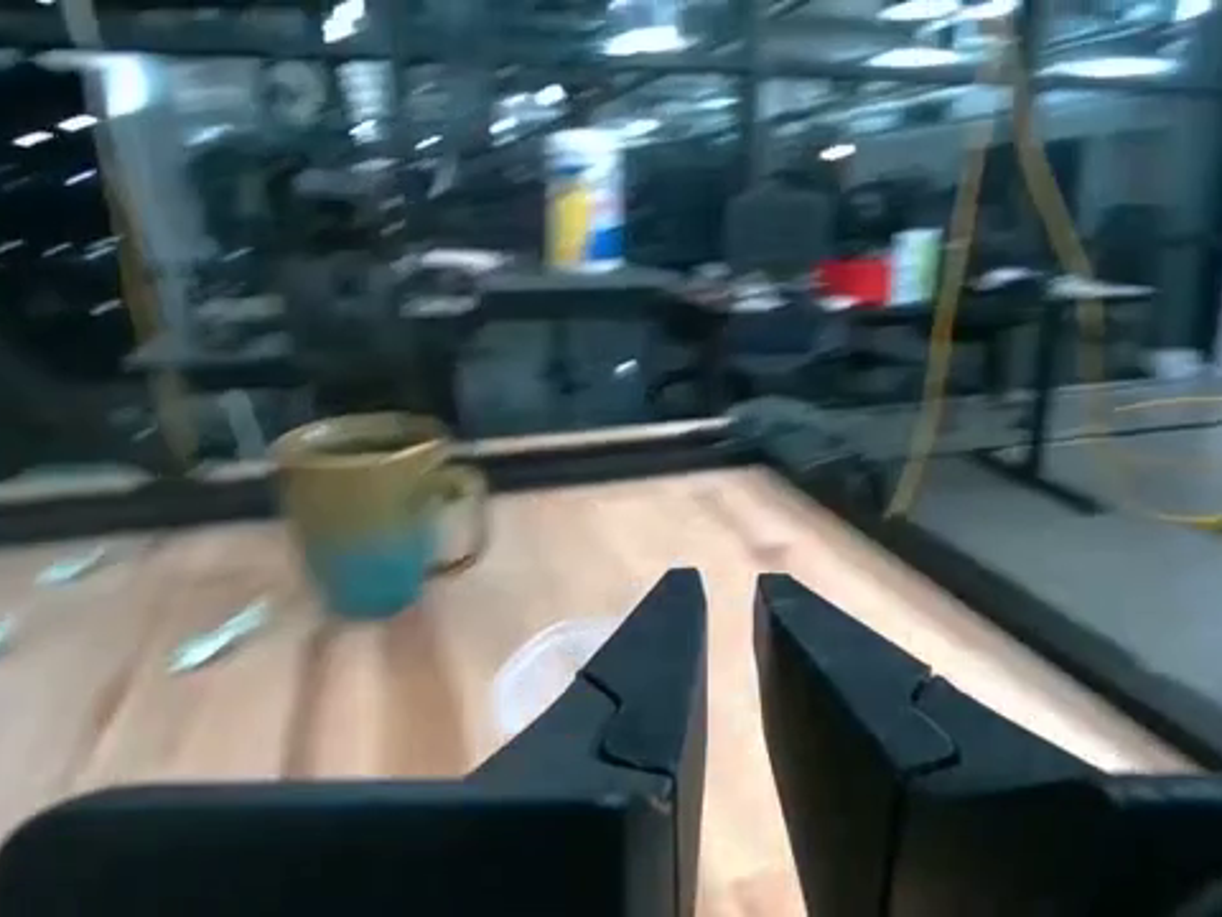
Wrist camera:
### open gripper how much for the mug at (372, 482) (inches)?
4.5 in

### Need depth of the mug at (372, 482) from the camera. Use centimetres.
48.8 cm

